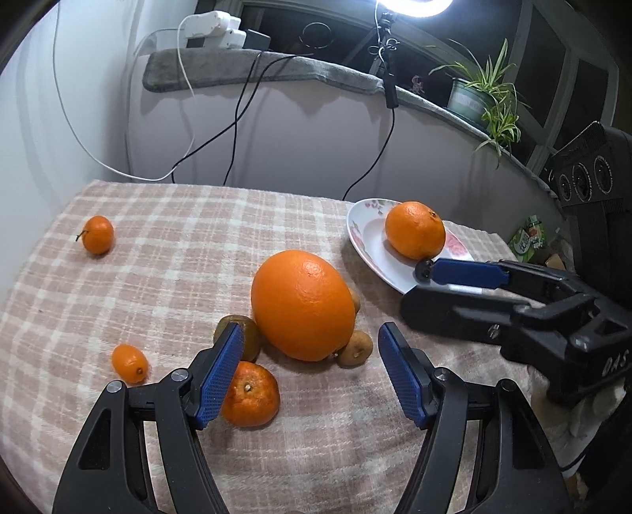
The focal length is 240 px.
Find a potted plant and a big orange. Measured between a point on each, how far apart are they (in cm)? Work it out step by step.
Potted plant: at (480, 94), depth ≈ 38.1 cm
Big orange: at (303, 305), depth ≈ 13.3 cm
Difference in the image plane ≈ 61.1 cm
Depth difference = 38.1 − 13.3 = 24.8 cm
Straight-line distance = √(difference in the image plane² + depth difference²) = √(61.1² + 24.8²) = 65.9 cm
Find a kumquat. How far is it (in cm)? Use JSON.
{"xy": [129, 363], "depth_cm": 10.7}
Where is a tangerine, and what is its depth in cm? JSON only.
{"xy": [253, 395], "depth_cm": 10.9}
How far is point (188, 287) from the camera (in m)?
0.181
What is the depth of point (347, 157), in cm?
45.5
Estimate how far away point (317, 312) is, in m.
0.134
